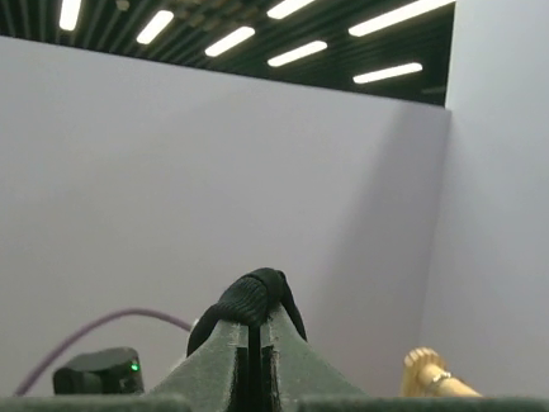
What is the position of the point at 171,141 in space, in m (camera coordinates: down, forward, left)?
(-0.098, 0.770, 0.158)

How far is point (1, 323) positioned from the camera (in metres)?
0.702

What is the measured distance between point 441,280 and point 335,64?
3.626 m

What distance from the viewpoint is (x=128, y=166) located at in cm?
75.0

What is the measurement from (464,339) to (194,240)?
0.520 meters

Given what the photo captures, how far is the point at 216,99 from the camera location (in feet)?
2.589

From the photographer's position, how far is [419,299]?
39.38 inches

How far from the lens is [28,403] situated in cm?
3.3

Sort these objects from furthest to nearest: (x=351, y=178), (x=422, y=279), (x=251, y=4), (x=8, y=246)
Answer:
(x=251, y=4) → (x=422, y=279) → (x=351, y=178) → (x=8, y=246)

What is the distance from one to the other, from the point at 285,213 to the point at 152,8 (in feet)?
10.876

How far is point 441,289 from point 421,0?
8.697ft

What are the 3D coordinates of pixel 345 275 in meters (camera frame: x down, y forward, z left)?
(0.130, 0.925, -0.132)

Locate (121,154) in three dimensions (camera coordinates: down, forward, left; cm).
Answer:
(-7.7, 74.3, 22.8)

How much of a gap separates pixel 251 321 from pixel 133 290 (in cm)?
70.1

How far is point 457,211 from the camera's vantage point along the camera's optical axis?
0.930 m

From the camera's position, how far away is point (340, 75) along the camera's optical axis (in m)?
4.376

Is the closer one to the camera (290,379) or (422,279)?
(290,379)

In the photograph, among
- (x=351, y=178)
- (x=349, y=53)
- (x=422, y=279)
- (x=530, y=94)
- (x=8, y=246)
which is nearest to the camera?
(x=8, y=246)

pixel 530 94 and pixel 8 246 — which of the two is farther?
pixel 530 94

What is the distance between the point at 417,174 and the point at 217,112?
1.328ft

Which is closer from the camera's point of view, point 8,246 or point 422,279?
point 8,246

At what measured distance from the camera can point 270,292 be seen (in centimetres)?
13.0

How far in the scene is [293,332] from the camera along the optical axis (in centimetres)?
10.8
